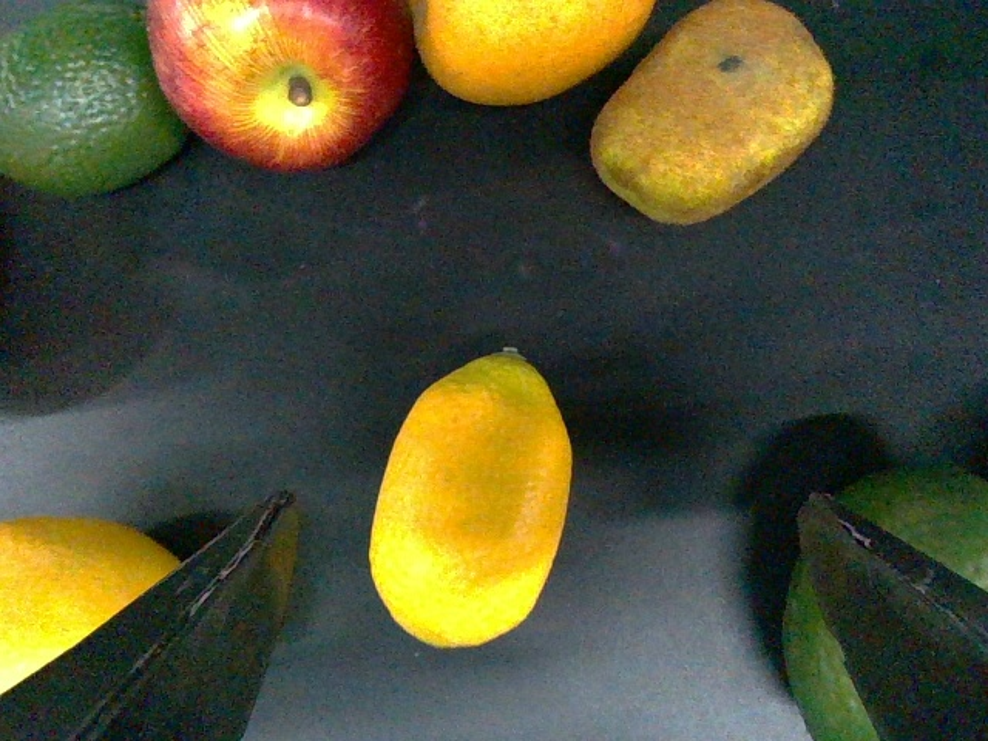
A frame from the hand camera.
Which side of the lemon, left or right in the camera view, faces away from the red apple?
right
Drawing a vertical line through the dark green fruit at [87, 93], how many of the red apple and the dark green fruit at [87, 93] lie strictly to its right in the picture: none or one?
one
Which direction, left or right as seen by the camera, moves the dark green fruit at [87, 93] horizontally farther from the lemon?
left
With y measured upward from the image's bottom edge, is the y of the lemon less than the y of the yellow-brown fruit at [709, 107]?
yes
